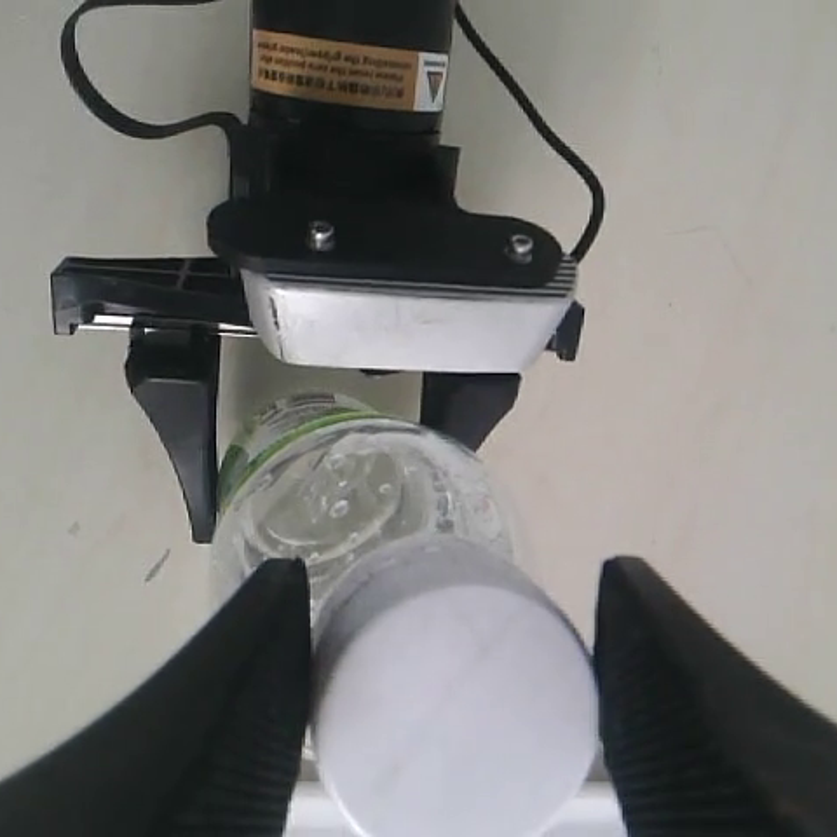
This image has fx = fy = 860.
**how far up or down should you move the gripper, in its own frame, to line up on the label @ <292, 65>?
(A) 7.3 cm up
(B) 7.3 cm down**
A

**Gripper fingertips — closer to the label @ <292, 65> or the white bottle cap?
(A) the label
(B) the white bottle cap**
B

